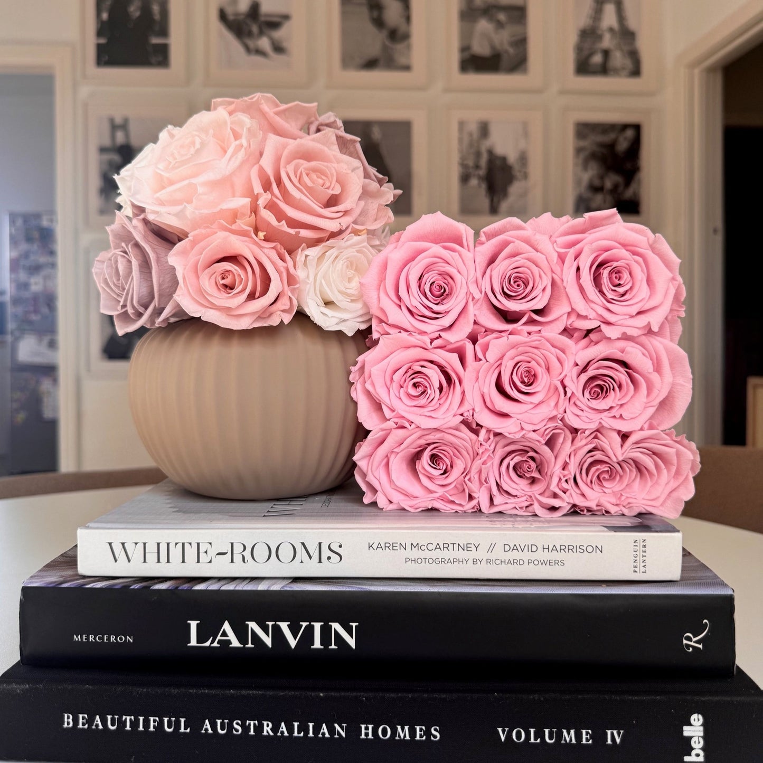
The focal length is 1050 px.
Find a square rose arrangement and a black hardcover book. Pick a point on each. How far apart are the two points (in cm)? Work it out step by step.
Square rose arrangement: pixel (524, 368), depth ~ 50.1 cm
Black hardcover book: pixel (373, 623), depth ~ 46.3 cm
Difference across the image ~ 13.4 cm
Depth difference = 50.1 - 46.3 = 3.8 cm
Straight-line distance = sqrt(difference across the image**2 + depth difference**2) = sqrt(13.4**2 + 3.8**2) = 13.9 cm
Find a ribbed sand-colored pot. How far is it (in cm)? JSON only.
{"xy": [248, 407], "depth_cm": 51.7}
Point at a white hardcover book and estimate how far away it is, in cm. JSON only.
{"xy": [365, 539], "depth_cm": 47.4}
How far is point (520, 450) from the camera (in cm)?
51.3
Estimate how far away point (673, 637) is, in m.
0.456
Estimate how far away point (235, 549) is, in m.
0.473
